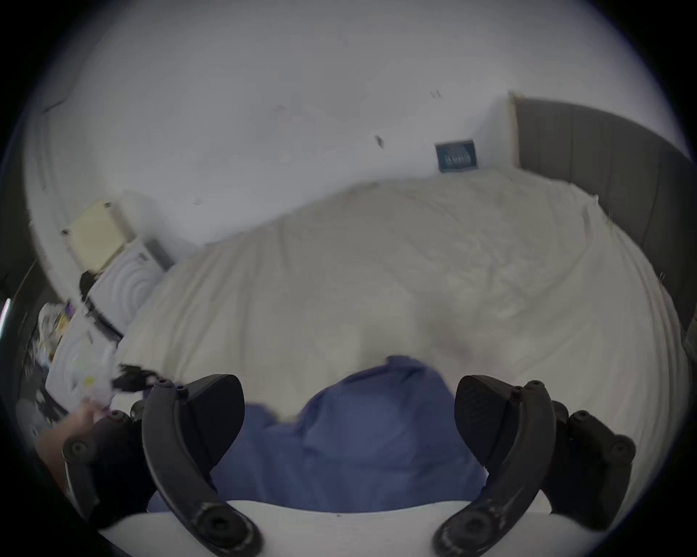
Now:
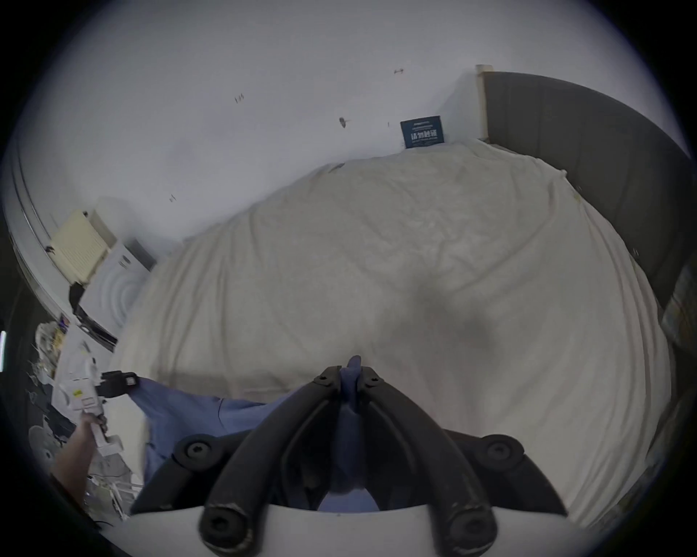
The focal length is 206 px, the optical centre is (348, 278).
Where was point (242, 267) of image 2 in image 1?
[269, 277]
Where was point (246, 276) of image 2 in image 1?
[273, 287]
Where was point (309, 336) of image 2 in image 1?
[347, 359]
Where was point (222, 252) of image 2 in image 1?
[247, 261]
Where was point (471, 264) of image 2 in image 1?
[521, 289]
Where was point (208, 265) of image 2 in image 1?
[230, 272]
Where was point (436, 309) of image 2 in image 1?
[490, 334]
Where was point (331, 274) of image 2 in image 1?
[373, 292]
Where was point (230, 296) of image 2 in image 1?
[253, 307]
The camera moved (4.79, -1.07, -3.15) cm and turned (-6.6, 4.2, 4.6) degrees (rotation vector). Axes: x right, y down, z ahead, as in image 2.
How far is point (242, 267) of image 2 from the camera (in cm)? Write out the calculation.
Match in image 1: (269, 277)
Lens distortion: too large to triangulate
Depth ≈ 50.0 cm
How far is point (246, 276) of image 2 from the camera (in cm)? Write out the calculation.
Match in image 1: (273, 287)
Lens distortion: too large to triangulate
Depth ≈ 46.8 cm
